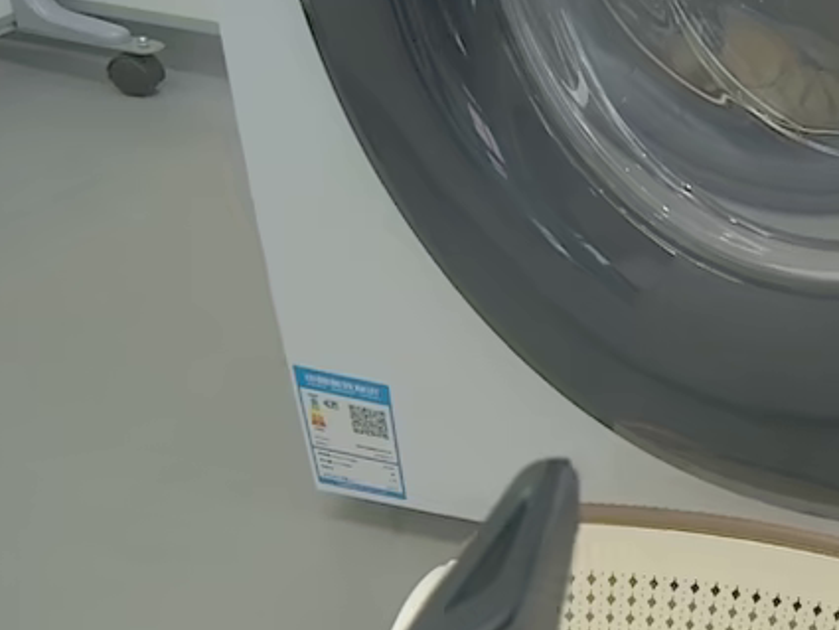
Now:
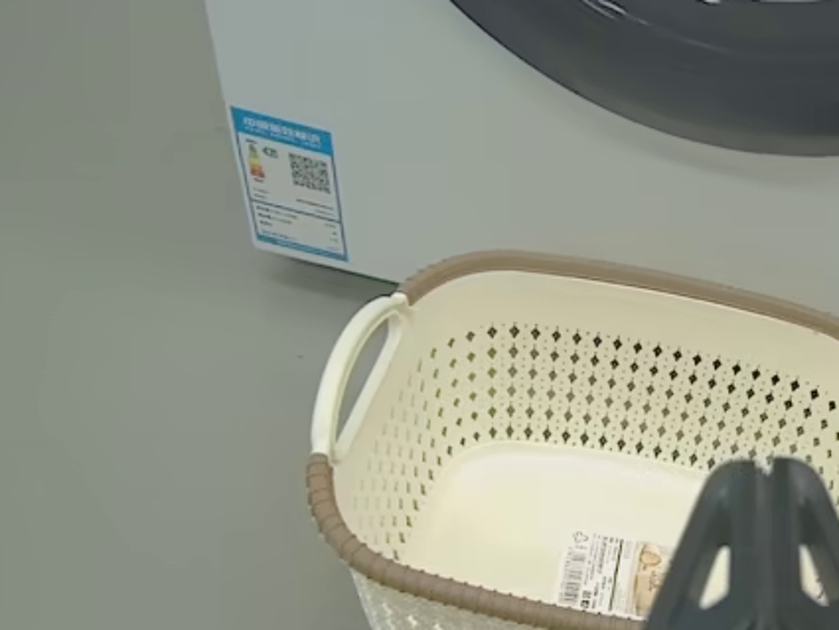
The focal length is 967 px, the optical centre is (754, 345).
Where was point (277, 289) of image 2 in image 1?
[338, 526]
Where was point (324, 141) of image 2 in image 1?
[382, 393]
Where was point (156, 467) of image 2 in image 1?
out of view
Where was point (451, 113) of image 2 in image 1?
[503, 363]
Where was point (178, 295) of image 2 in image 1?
[242, 540]
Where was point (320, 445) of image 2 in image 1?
out of view
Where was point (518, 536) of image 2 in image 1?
out of view
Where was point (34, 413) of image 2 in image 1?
out of view
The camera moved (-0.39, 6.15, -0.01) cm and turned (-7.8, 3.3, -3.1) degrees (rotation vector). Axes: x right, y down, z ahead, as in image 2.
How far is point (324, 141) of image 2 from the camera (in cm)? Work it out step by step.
Match in image 1: (382, 393)
Lens distortion: small
Without the rotation = (382, 393) rotated by (7.8, -3.3, 3.1) degrees = (316, 238)
Parallax in y = 238 - 141 = 97 px
Pixels from centre = 238 - 345 = -107 px
Depth = (focal length * move down - pixels from centre * move ahead) / parallax = (967 * 6.15 - (-107) * (-0.01)) / 97 = (5947.05 - 1.07) / 97 = 5945.98 / 97 = 61.3 cm
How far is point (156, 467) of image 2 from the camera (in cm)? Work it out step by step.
Match in image 1: out of view, so can't triangulate
Depth: about 58.1 cm
